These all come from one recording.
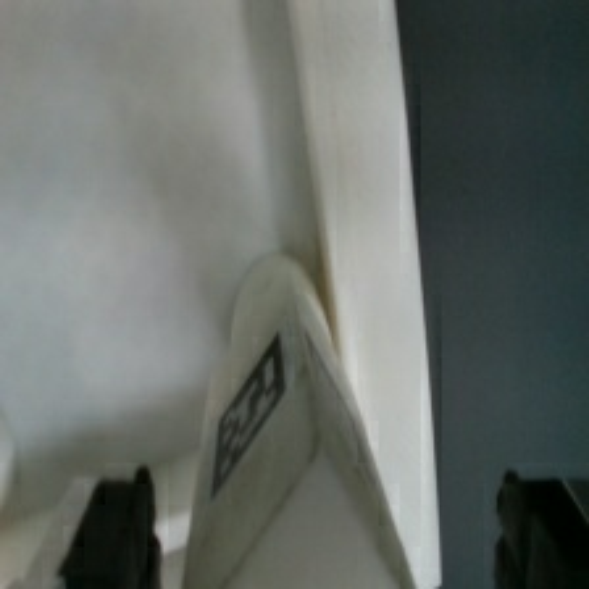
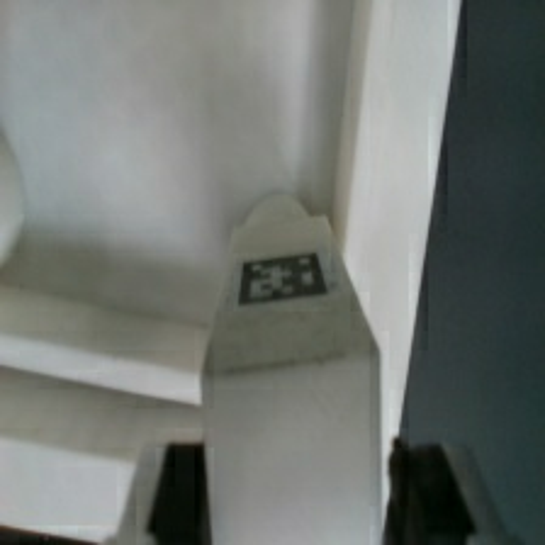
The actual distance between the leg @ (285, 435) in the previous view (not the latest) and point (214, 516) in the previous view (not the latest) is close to 1.8 centimeters.
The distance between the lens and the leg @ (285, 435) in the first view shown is 7.3 centimeters.
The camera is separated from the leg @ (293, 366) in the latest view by 6.6 centimeters.
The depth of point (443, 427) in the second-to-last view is 16.8 centimeters.
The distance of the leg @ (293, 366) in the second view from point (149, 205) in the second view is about 9.6 centimeters.
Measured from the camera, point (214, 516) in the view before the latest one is 7.9 centimeters away.
